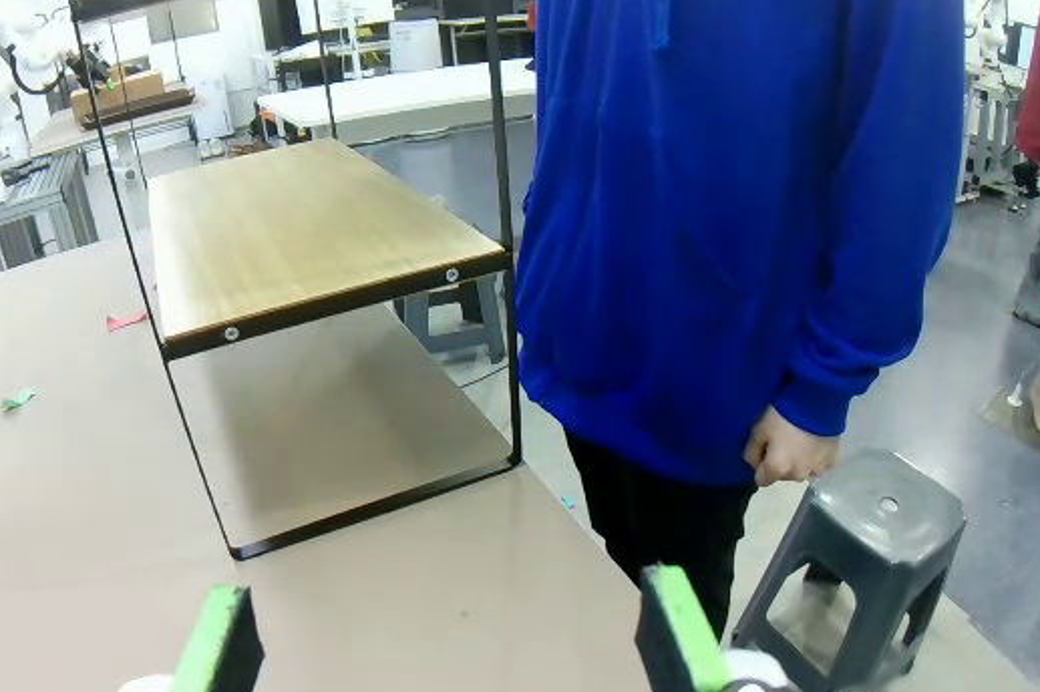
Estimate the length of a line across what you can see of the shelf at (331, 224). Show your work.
True size ≈ 19.9 cm
Endpoints: (152, 271), (432, 199)
Size in pixels = √((432 − 152)² + (271 − 199)²) = 289 px
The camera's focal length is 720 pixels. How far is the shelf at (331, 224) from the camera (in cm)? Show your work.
Depth = focal length × true size / size in pixels = 720 × 19.9 / 289 = 49.6 cm
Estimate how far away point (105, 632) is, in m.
0.40
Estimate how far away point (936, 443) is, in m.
1.53
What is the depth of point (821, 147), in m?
0.44
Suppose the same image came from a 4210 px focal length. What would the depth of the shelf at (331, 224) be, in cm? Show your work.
Depth = focal length × true size / size in pixels = 4210 × 19.9 / 289 = 289.9 cm
